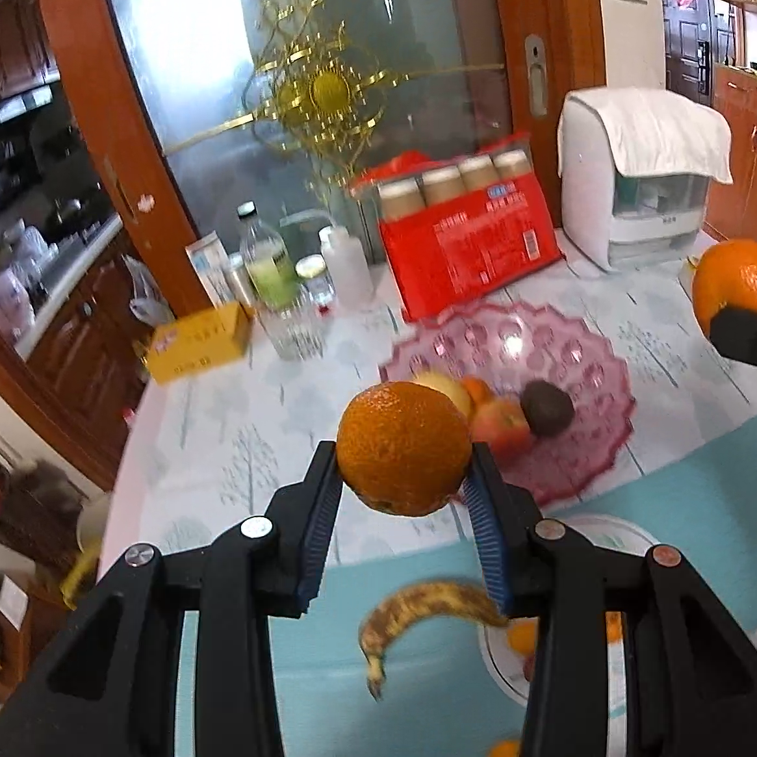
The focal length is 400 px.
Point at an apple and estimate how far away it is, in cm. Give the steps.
Position in the image: (498, 423)
Opposite edges: (486, 402), (513, 460)
Size in the image = √((513 − 486)² + (460 − 402)²) = 64 px
True size ≈ 6.5 cm
Distance from the camera = focal length × true size ÷ size in the image = 400 × 6.5 ÷ 64 = 40.6 cm
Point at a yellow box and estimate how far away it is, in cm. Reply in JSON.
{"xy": [209, 338], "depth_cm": 59.9}
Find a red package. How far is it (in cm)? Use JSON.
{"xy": [451, 253], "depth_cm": 54.7}
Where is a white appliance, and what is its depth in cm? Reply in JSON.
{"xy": [639, 154], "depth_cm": 42.7}
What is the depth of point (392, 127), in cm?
59.7
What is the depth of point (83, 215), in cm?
141.5
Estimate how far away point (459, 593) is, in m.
0.30
